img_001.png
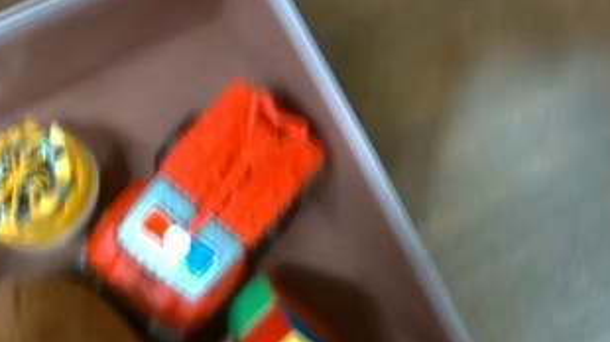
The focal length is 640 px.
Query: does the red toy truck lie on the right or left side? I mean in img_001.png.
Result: left
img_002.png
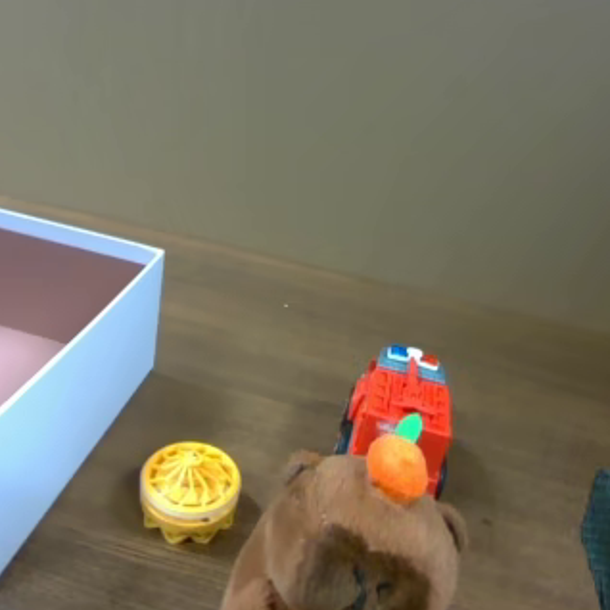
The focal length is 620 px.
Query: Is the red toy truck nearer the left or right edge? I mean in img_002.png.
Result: right
